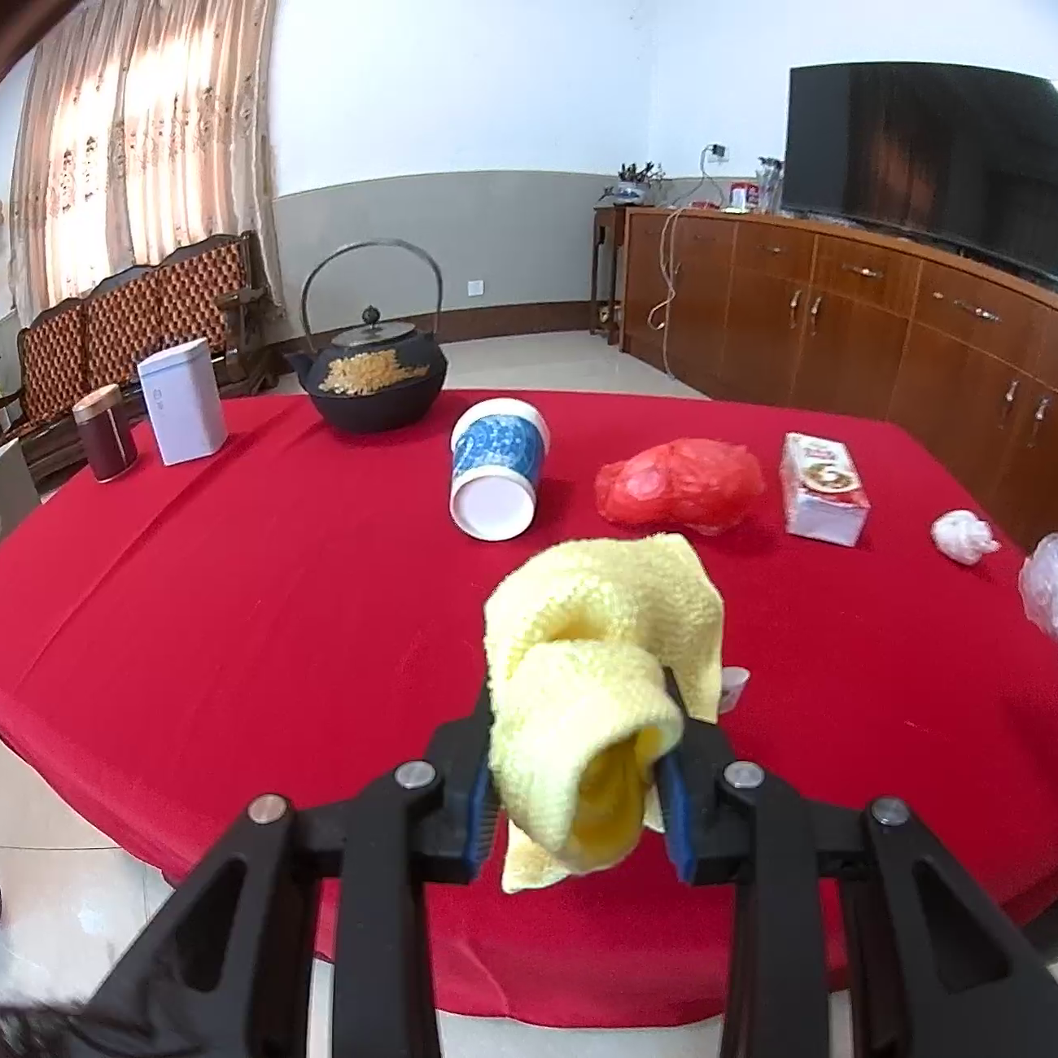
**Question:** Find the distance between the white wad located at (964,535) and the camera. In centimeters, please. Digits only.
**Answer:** 29.2

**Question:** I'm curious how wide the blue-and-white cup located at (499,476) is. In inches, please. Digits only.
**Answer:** 2.2

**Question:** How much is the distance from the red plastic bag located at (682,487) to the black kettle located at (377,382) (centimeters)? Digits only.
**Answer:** 29.2

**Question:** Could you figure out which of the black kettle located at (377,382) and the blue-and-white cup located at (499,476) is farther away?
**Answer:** black kettle

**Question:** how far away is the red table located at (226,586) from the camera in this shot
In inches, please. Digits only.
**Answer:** 10.6

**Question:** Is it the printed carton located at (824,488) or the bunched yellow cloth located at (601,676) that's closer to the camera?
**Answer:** bunched yellow cloth

